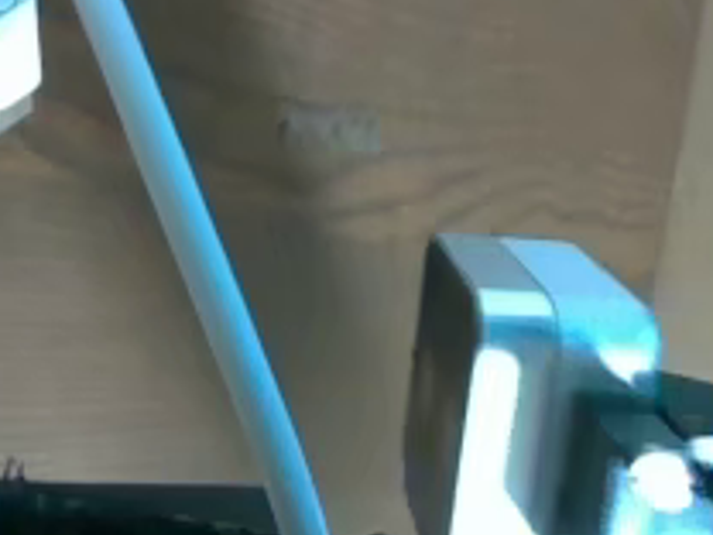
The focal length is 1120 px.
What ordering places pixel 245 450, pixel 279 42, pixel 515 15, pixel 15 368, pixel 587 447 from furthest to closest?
pixel 515 15, pixel 245 450, pixel 279 42, pixel 15 368, pixel 587 447

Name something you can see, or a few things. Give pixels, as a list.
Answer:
- small white plug [1,49]
- white cable [155,190]

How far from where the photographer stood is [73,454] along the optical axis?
40.3cm

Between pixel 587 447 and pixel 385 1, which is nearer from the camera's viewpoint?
pixel 587 447

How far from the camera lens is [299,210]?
0.494m

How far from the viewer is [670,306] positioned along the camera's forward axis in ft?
3.047

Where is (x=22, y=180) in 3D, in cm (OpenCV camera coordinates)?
(-10.9, -2.9, 36.1)

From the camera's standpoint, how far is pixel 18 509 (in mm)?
177

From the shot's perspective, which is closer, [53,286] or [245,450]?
[53,286]

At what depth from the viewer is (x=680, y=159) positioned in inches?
36.61

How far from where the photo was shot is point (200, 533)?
0.178 meters

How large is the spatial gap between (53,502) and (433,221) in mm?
435

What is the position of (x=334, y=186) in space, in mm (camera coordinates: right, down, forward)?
(-11, -37, 514)

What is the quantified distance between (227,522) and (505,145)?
50.4 centimetres

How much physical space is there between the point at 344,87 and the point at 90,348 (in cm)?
17.6

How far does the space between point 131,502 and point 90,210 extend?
0.222m

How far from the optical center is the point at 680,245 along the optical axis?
927mm

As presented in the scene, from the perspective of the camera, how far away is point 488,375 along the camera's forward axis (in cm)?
13.6
